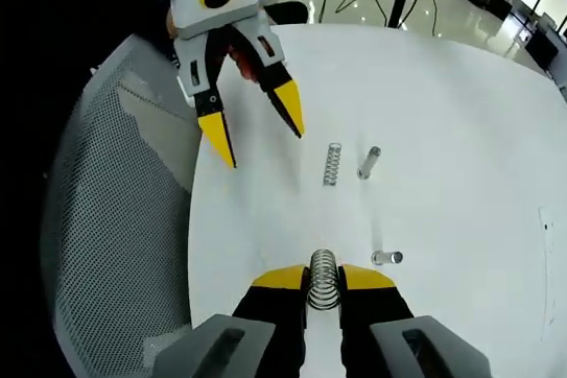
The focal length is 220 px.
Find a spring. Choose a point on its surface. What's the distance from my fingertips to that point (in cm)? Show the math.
Where the fingertips would meet: pixel (321, 272), depth ≈ 12.5 cm
Spring: pixel (331, 169), depth ≈ 27.1 cm
Ahead = object depth - fingertip depth = 27.1 - 12.5 = 14.6 cm
Right of the fingertips ≈ 1.6 cm
Down from the fingertips ≈ -6.4 cm
Total distance = √(ahead² + right² + down²) = √(14.6² + 1.6² + (-6.4)²) = 16.0 cm
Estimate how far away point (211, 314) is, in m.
0.198
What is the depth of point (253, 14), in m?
0.160
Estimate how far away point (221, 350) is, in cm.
4.4
